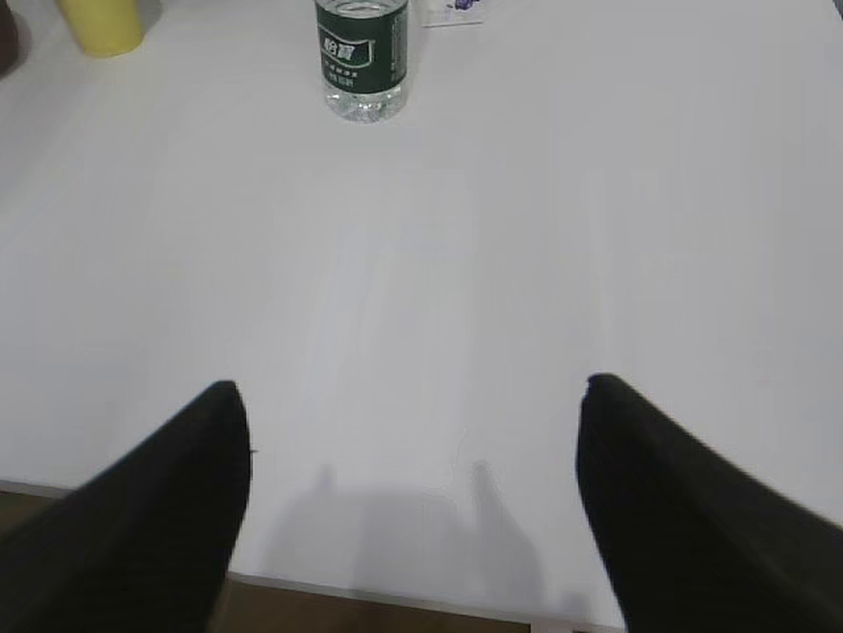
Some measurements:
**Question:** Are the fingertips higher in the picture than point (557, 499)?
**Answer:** yes

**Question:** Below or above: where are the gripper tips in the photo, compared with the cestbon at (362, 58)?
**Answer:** below

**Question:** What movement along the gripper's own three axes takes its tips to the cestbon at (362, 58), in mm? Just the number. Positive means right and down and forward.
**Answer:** -27, -40, 316

